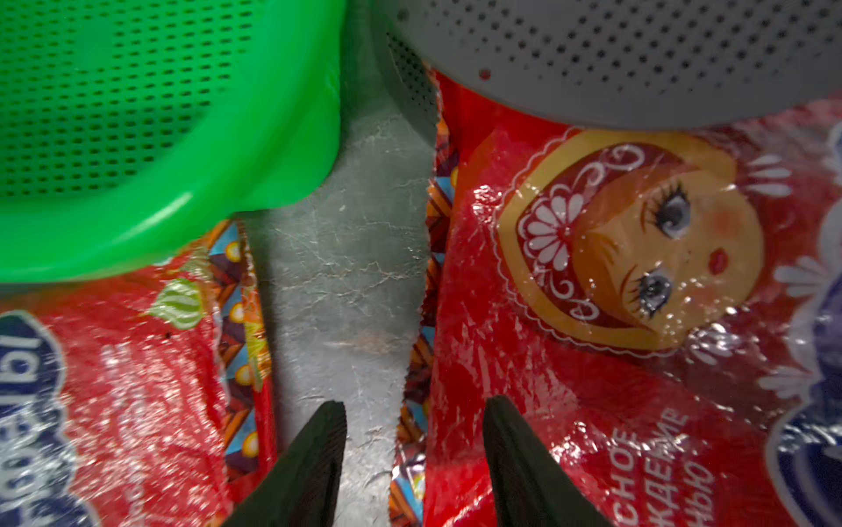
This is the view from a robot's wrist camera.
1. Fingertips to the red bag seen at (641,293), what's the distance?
roughly 81 millimeters
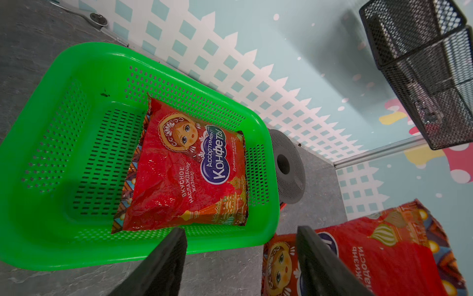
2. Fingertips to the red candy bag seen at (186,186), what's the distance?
roughly 214 millimeters
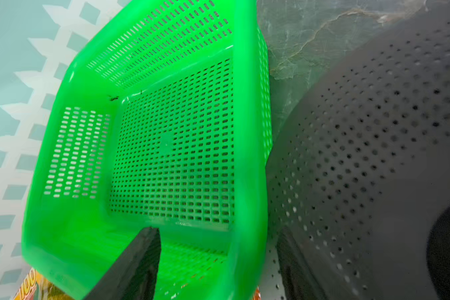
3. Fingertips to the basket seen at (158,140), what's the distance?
roughly 244 millimeters
